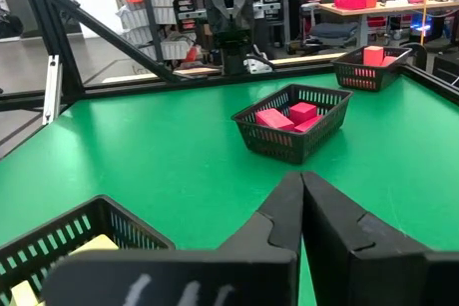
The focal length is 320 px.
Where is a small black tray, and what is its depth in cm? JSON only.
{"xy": [289, 146], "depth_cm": 39.1}
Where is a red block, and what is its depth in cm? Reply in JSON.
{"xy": [271, 119], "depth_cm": 42.2}
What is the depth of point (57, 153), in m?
0.486
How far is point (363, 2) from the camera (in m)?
2.473
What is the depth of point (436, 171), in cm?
37.1
